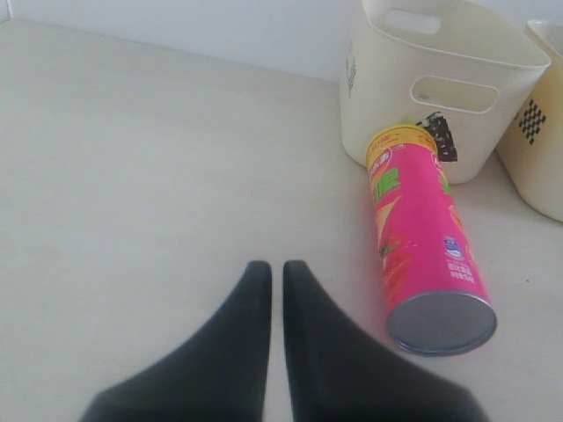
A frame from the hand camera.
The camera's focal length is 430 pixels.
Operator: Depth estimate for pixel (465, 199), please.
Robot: Pixel (465, 199) sits about 0.467 metres away.
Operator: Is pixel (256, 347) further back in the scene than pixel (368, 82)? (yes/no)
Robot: No.
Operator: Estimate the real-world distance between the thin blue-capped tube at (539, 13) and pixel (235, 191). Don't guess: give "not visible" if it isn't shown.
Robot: not visible
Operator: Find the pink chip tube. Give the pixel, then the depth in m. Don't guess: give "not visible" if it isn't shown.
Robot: (422, 238), 0.305 metres
